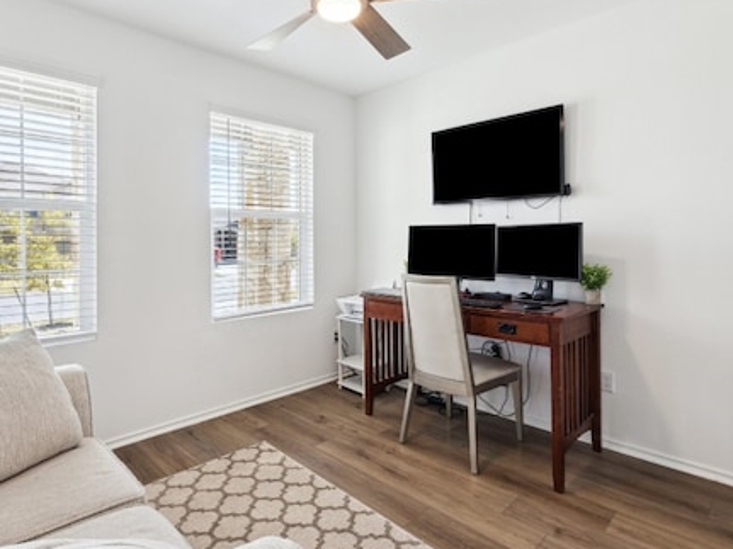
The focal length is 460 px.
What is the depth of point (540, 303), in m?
2.56
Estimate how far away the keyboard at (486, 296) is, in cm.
285.4
